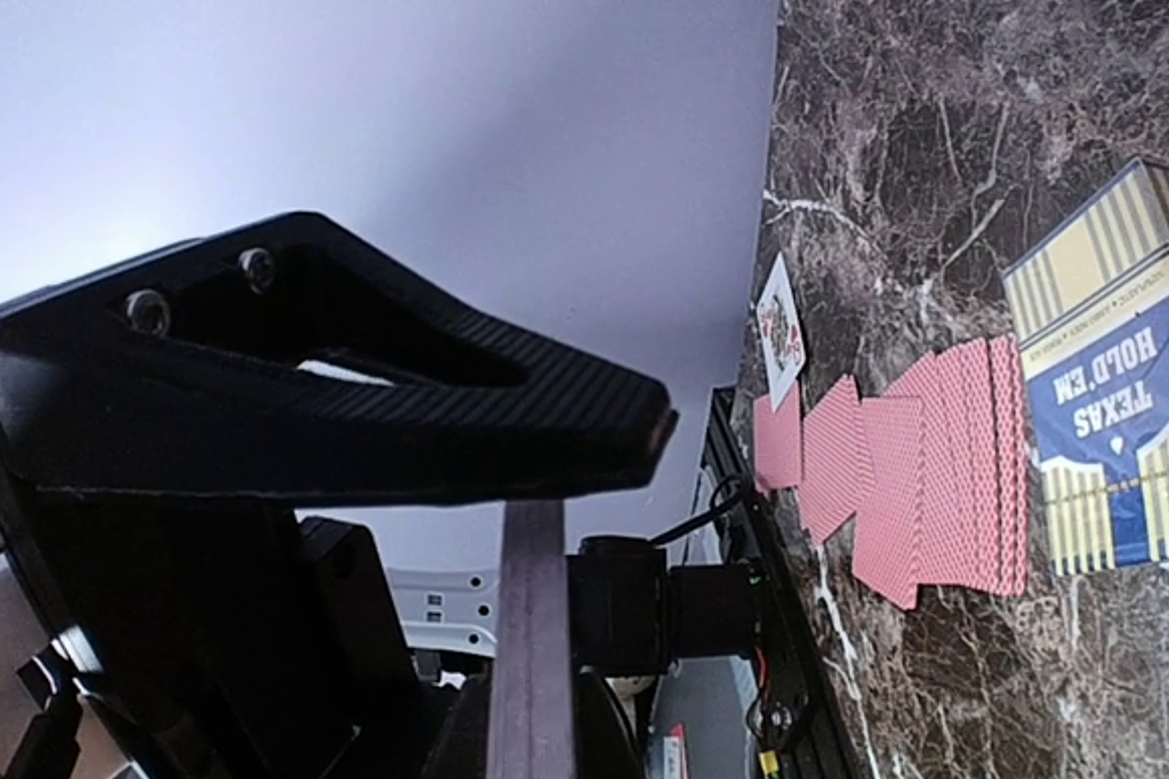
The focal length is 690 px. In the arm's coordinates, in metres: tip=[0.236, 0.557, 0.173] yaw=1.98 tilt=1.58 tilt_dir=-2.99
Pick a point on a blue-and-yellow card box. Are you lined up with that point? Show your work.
Blue-and-yellow card box: at (1101, 299)
Where the gripper would land if it went straight down: (532, 701)
Error right in the image ~ 0.063 m
Error up in the image ~ 0.049 m
Image right, in the arm's axes = (cos(yaw), sin(yaw)) = (cos(1.98), sin(1.98)) = (-0.398, 0.917)
Image up, in the arm's axes = (-sin(yaw), cos(yaw)) = (-0.917, -0.398)
Move = error right * image right + error up * image up = 0.063 * (-0.398, 0.917) + 0.049 * (-0.917, -0.398) = (-0.070, 0.038) m
Goal = tip + move = (0.236, 0.557) + (-0.070, 0.038) = (0.166, 0.595) m
Distance to move = sqrt((-0.070)**2 + 0.038**2) = 0.080 m
Lined up (within 0.02 m)? 0.080 >= 0.02, so no
